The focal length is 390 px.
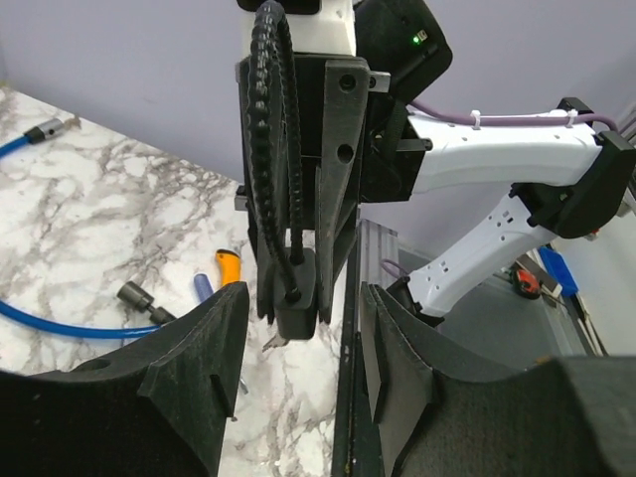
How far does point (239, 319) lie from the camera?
131mm

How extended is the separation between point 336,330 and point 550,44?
0.556 meters

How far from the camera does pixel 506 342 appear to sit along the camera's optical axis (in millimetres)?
808

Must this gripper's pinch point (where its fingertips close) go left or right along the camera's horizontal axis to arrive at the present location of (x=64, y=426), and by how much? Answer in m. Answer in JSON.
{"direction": "left", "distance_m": 0.025}

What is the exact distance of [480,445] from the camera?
4.8 centimetres

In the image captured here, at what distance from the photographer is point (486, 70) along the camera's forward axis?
619 millimetres

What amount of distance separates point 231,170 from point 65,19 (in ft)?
1.208

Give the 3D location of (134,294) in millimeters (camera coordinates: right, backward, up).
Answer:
(-247, -514, -68)

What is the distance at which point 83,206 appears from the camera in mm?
608

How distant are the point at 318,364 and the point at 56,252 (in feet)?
1.343

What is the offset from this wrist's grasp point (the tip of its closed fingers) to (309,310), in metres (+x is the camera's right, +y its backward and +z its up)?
(0.002, -0.020, -0.010)

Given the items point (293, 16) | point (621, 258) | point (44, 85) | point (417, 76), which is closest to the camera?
point (293, 16)

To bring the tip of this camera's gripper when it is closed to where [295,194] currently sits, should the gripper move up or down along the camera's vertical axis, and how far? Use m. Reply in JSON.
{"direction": "up", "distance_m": 0.042}

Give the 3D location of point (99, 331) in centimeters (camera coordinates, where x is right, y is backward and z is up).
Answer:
(-27.4, -47.8, -10.9)

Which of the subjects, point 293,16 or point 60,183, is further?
point 60,183

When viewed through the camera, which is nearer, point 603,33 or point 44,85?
point 603,33

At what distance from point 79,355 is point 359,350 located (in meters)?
0.402

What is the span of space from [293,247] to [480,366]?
0.385 feet

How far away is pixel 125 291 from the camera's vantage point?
1.680 ft

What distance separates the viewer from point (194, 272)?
613 millimetres

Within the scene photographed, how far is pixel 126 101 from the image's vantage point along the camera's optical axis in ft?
2.405

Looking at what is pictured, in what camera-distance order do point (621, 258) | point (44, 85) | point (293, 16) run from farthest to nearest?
1. point (621, 258)
2. point (44, 85)
3. point (293, 16)

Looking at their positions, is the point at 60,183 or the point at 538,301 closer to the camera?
the point at 60,183

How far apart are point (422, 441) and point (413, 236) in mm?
860

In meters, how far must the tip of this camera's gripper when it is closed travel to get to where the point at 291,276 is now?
0.009

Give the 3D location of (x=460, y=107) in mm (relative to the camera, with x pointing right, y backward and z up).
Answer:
(238, -664, 232)

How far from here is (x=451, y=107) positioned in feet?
2.183
